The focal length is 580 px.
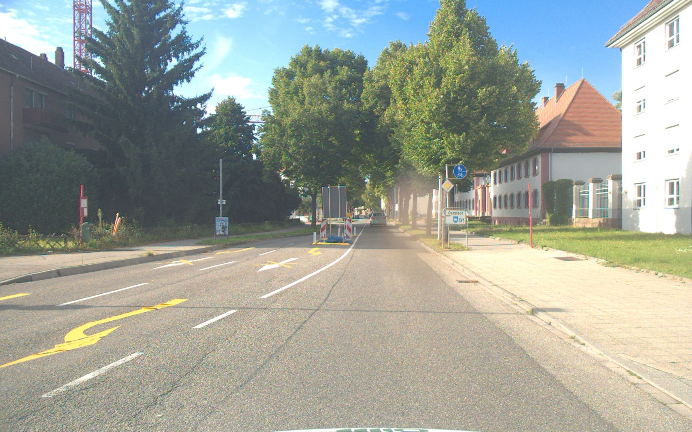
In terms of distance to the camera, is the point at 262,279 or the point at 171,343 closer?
the point at 171,343

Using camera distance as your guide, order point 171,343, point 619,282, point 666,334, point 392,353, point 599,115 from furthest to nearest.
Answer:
1. point 599,115
2. point 619,282
3. point 666,334
4. point 171,343
5. point 392,353

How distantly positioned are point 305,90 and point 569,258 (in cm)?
3260

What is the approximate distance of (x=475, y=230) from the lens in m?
40.4

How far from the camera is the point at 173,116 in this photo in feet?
124

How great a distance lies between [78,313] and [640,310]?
348 inches

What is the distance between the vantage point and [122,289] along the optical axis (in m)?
11.7

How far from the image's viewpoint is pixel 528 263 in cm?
1793

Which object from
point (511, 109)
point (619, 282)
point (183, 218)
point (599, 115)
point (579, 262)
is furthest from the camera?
point (599, 115)

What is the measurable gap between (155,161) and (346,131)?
61.2 ft

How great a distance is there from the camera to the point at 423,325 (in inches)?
327

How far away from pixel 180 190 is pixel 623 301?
29.7m

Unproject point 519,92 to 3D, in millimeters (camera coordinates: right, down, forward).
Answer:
(7214, -4939, 25039)

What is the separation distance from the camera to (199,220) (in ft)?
121

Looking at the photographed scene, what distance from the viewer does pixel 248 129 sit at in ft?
197

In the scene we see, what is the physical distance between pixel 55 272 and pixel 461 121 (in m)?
17.3

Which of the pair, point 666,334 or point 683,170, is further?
point 683,170

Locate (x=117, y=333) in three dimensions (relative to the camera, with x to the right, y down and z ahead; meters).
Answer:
(-3.00, 1.48, 7.45)

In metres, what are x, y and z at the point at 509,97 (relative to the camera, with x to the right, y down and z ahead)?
(6.59, -4.56, 24.29)

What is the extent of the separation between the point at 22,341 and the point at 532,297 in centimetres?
839

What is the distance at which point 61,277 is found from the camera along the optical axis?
561 inches

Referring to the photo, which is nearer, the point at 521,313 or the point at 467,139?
the point at 521,313

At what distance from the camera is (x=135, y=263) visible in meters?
17.9
